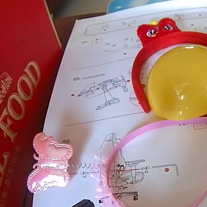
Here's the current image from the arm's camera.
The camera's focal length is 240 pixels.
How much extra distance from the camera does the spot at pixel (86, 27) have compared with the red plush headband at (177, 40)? 17 cm
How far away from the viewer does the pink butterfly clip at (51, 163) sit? 25 cm
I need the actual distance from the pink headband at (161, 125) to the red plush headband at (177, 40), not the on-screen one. 15 cm
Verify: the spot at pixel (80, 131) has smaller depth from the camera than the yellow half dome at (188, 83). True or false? false
